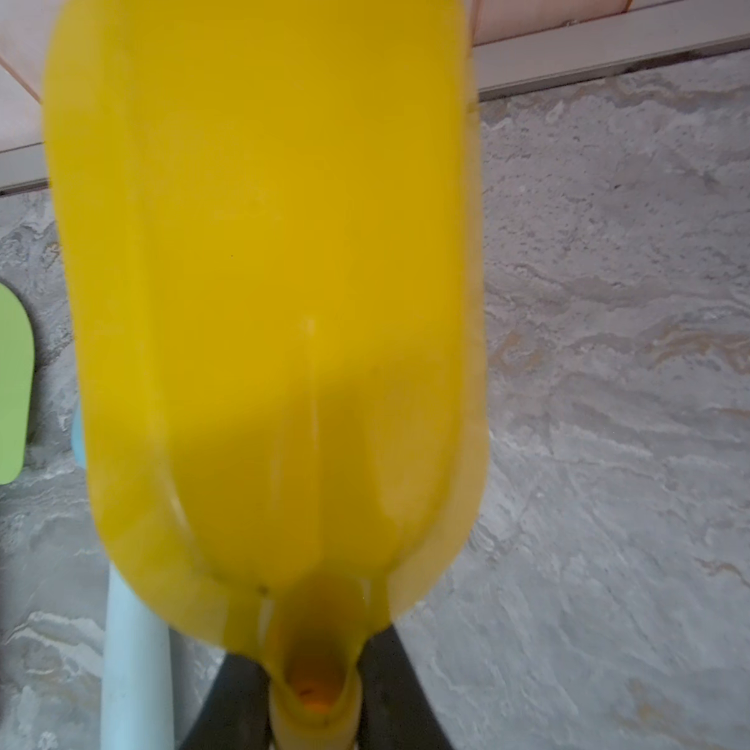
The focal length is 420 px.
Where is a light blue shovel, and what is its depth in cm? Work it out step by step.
Position in the image: (137, 667)
Edge pixels: (103, 656), (170, 656)
Size in the image = 170 - 103 = 67 px
Physical size ≈ 2.2 cm
Depth = focal length * physical size / size in the image = 420 * 2.2 / 67 = 13.8 cm
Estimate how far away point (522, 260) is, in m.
0.16
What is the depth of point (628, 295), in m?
0.15
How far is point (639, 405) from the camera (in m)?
0.14
